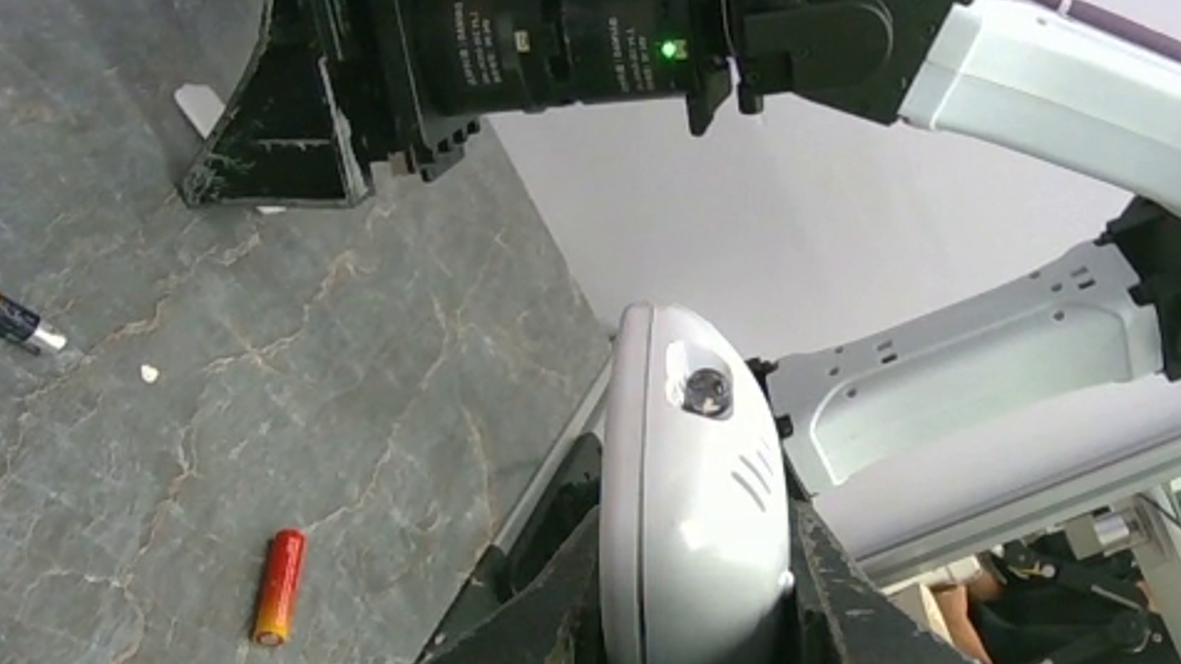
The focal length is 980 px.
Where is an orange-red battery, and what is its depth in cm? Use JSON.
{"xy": [274, 605], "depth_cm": 33.0}
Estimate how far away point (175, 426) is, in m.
0.332
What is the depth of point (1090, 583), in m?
1.592
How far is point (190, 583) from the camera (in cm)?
31.1
